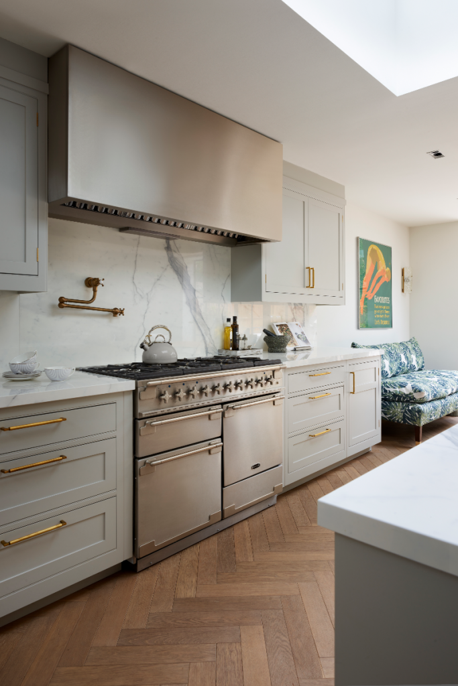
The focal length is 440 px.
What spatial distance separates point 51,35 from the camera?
1926mm

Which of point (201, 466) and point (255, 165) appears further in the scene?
point (255, 165)

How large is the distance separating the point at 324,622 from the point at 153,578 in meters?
0.79

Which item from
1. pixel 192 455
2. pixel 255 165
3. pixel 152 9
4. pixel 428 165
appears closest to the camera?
pixel 152 9

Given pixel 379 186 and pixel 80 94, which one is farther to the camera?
pixel 379 186

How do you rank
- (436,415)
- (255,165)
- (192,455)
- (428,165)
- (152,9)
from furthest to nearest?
1. (436,415)
2. (428,165)
3. (255,165)
4. (192,455)
5. (152,9)

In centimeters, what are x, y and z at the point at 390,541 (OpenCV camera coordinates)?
(21, 26, 57)

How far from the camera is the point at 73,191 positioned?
1.98 meters

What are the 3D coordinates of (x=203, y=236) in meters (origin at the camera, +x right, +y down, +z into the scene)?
(-0.17, -0.73, 3.03)

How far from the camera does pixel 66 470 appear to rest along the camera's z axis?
6.06 feet

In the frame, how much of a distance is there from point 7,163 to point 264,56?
130 centimetres

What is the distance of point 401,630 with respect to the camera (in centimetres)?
58

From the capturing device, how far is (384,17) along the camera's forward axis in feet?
8.23

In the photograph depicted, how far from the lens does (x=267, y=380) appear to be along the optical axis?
2.77m

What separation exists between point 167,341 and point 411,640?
2.52m

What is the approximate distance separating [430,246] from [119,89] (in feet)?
17.0

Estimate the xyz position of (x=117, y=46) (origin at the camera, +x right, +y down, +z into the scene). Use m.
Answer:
(-0.51, -1.35, 2.02)

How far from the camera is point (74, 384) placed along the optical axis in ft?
6.23

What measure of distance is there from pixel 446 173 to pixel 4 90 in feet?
11.7

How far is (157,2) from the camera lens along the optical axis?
1.77 meters

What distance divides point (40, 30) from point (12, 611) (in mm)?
2376

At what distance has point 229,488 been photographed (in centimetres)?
254

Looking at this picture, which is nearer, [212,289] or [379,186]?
[212,289]
